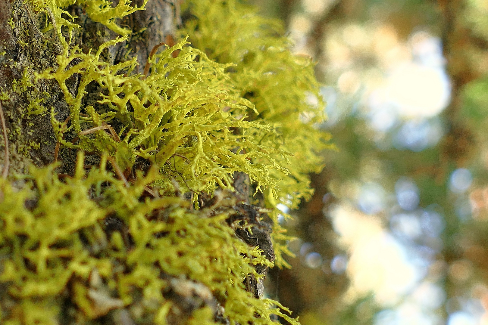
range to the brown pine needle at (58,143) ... 0.125 meters.
